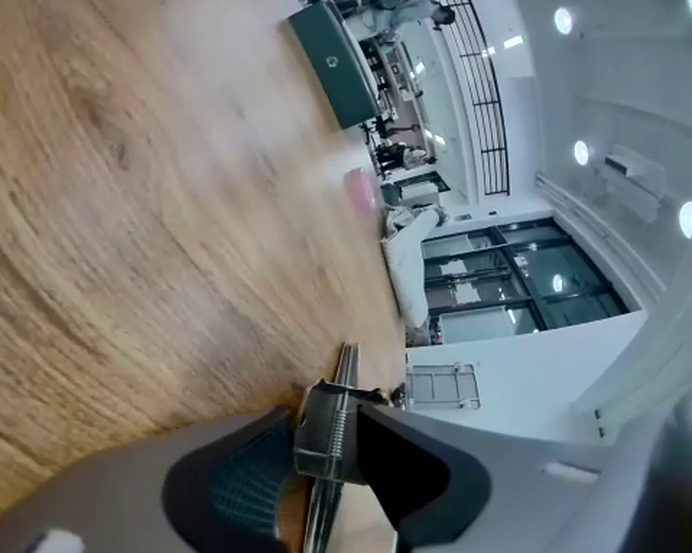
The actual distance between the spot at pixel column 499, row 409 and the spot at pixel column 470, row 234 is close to 13.3ft.
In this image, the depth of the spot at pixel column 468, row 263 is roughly 14.9ft.
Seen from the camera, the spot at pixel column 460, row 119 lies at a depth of 13.9ft.
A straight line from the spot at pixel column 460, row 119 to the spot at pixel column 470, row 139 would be 1.7ft long.
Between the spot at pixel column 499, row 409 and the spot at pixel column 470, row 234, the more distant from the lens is the spot at pixel column 470, row 234.
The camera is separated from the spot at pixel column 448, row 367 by 9.3ft.
